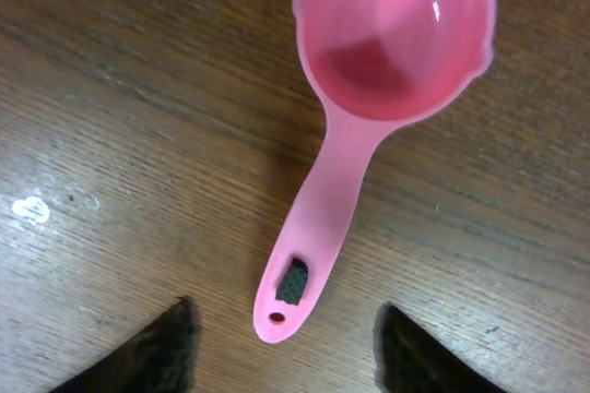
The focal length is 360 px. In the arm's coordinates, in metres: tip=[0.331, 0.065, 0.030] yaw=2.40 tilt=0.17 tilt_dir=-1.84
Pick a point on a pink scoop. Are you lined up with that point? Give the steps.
Pink scoop: pixel (396, 54)
Where the gripper would land: (297, 270)
Gap right in the image ~ 0.029 m
Gap up in the image ~ 0.070 m
Image right, in the arm's axes = (cos(yaw), sin(yaw)) = (cos(2.40), sin(2.40)) = (-0.737, 0.675)
Image up, in the arm's axes = (-sin(yaw), cos(yaw)) = (-0.675, -0.737)
Move = gap right * image right + gap up * image up = 0.029 * (-0.737, 0.675) + 0.070 * (-0.675, -0.737) = (-0.069, -0.032) m
Goal = tip + move = (0.331, 0.065) + (-0.069, -0.032) = (0.262, 0.033) m
Distance to move = sqrt((-0.069)**2 + (-0.032)**2) = 0.076 m
Lined up (within 0.02 m)? 0.076 >= 0.02, so no
